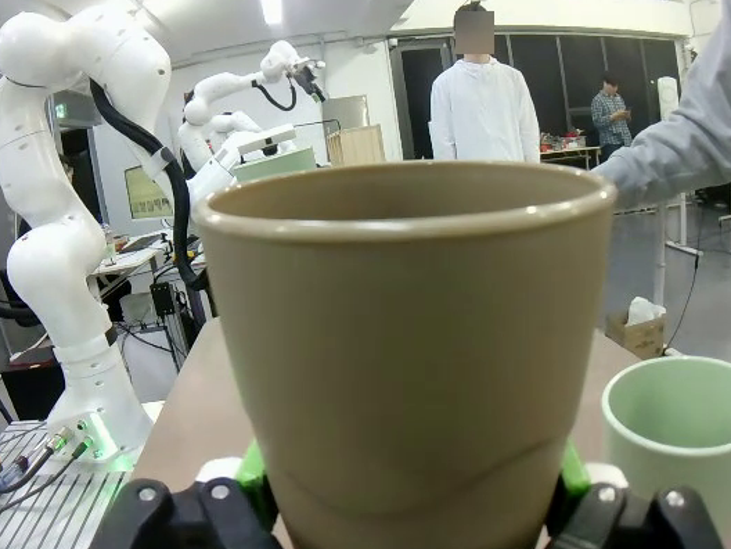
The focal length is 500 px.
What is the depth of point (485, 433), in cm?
7.5
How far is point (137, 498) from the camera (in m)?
0.089
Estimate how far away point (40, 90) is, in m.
0.645
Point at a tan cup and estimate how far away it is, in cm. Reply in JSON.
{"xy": [410, 304], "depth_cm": 6.5}
